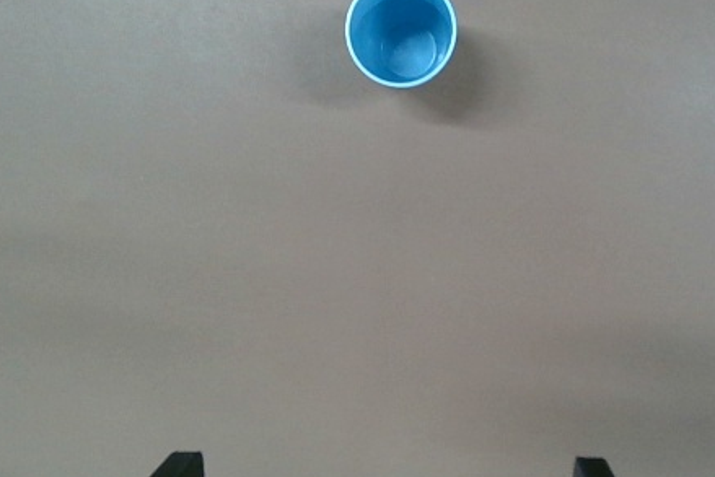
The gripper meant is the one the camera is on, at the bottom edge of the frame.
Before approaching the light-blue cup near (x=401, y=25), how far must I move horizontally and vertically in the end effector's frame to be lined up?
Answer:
Left: 0.015 meters, then up: 0.199 meters
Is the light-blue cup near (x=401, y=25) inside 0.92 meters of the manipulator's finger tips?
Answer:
Yes
